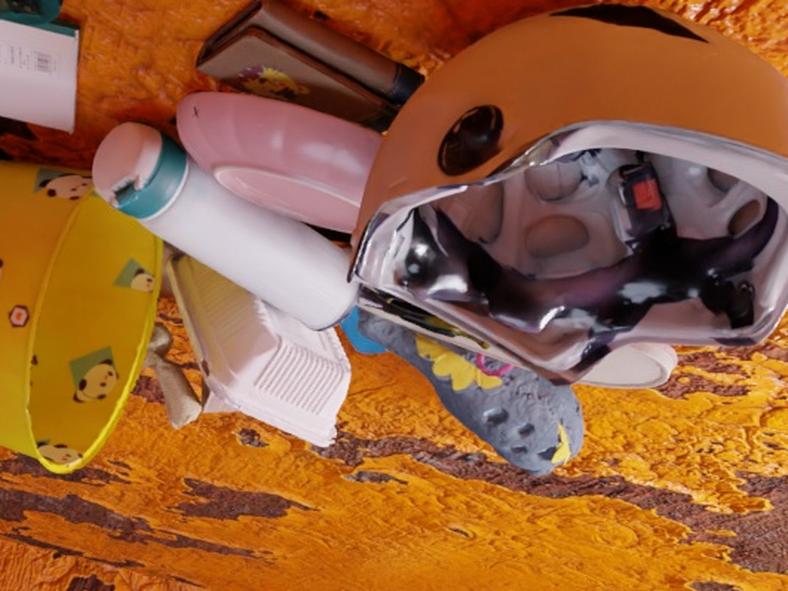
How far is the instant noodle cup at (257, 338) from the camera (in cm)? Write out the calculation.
Edges: (166, 275), (351, 367)
True span across the line of sight: about 16.3 cm
Span in pixels = sqrt((351 - 166)^2 + (367 - 275)^2) = 207 px
Focal length: about 1360 px
Distance = focal length * true span / span in pixels = 1360 * 16.3 / 207 = 107.1 cm
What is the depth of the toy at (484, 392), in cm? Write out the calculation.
Edges: (360, 333), (584, 420)
True span across the line of sight: about 21.5 cm
Span in pixels = sqrt((584 - 360)^2 + (420 - 333)^2) = 240 px
Distance = focal length * true span / span in pixels = 1360 * 21.5 / 240 = 121.8 cm
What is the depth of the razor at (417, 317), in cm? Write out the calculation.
Edges: (357, 296), (491, 347)
True span across the line of sight: about 10.7 cm
Span in pixels = sqrt((491 - 357)^2 + (347 - 296)^2) = 143 px
Distance = focal length * true span / span in pixels = 1360 * 10.7 / 143 = 101.8 cm
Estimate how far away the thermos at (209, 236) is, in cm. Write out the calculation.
Edges: (100, 147), (352, 308)
True span across the line of sight: about 21.6 cm
Span in pixels = sqrt((352 - 100)^2 + (308 - 147)^2) = 299 px
Distance = focal length * true span / span in pixels = 1360 * 21.6 / 299 = 98.2 cm
